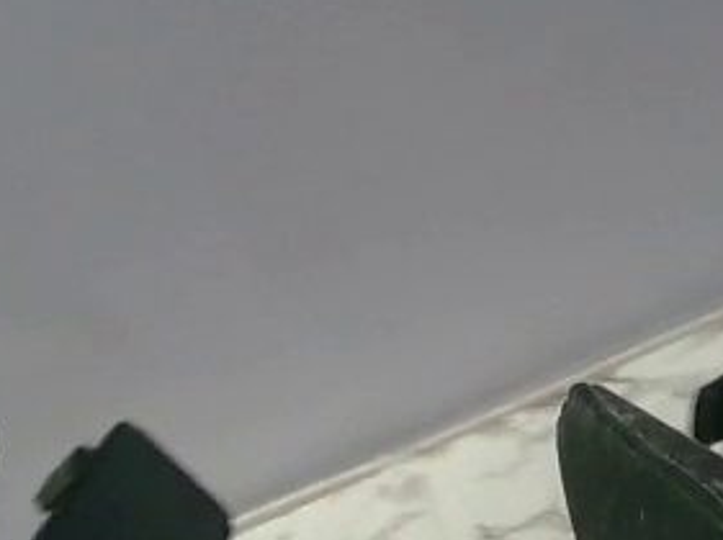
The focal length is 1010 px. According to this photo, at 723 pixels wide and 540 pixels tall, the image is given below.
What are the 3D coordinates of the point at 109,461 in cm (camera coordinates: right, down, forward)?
(-10.6, 8.0, 41.6)

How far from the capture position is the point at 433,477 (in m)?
0.715

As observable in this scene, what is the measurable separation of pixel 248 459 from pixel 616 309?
0.295 m

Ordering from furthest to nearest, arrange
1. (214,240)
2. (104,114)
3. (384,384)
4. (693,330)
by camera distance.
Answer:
(384,384)
(693,330)
(214,240)
(104,114)

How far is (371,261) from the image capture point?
64.3 cm

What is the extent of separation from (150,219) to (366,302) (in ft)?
0.498

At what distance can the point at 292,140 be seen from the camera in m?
0.580

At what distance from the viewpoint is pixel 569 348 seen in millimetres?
702

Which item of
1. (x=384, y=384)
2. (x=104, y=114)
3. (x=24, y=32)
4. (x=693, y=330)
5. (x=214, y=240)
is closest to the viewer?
(x=24, y=32)

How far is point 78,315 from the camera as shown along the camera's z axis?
661 mm

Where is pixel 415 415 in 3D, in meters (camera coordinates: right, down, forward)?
(0.039, 0.106, 0.742)

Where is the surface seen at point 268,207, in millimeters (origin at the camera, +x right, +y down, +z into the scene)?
(-57, -38, 610)

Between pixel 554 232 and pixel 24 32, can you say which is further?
pixel 554 232

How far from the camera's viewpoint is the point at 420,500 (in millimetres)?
708

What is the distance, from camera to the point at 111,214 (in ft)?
1.995

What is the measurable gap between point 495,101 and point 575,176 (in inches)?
2.94

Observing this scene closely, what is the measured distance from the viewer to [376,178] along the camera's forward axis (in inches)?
23.68

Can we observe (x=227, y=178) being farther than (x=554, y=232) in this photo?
No

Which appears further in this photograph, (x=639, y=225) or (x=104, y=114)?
(x=639, y=225)

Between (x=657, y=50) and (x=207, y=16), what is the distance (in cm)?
24.3

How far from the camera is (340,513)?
2.441ft

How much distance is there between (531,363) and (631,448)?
602 millimetres

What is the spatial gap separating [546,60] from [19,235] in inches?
13.03
